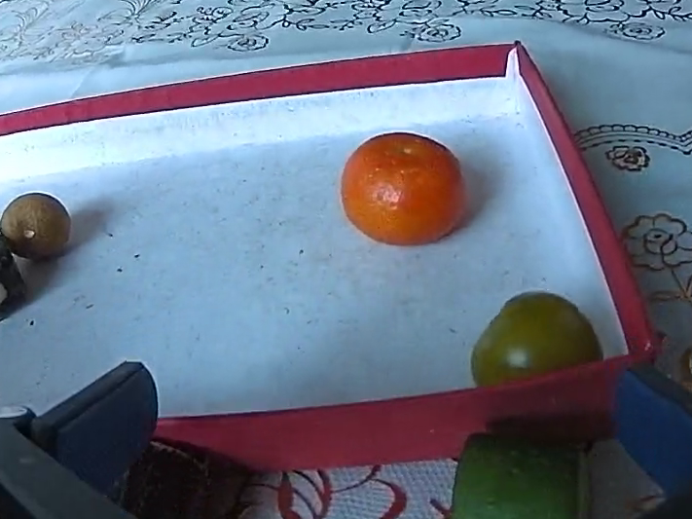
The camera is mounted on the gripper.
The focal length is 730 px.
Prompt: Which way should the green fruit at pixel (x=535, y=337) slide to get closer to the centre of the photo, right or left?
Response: Left.

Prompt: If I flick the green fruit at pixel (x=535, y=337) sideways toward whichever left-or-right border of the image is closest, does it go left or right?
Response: Right.

